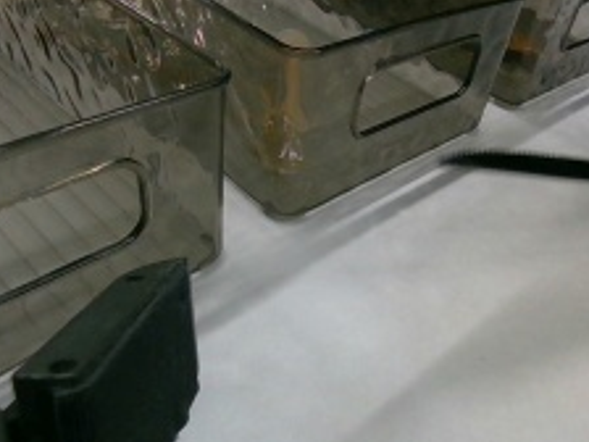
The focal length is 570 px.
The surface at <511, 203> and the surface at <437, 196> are 3.7 centimetres apart.
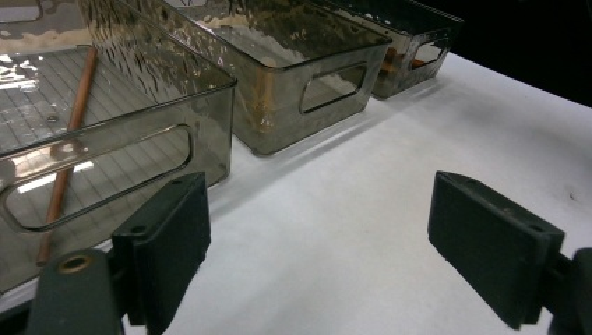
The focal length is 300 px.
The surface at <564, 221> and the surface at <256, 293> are 26.1 centimetres apart.
